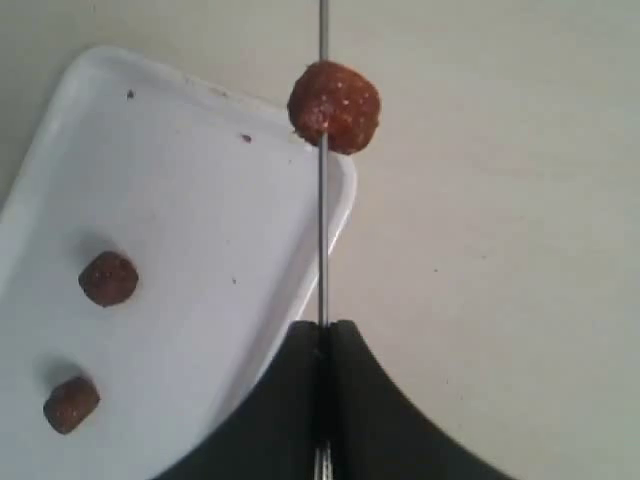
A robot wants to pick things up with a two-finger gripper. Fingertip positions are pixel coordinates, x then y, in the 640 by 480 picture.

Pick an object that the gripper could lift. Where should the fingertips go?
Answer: [[93, 309], [148, 249]]

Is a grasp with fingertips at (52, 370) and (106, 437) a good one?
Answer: Yes

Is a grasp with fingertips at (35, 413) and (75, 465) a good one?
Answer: No

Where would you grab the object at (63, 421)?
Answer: [[72, 356], [87, 451]]

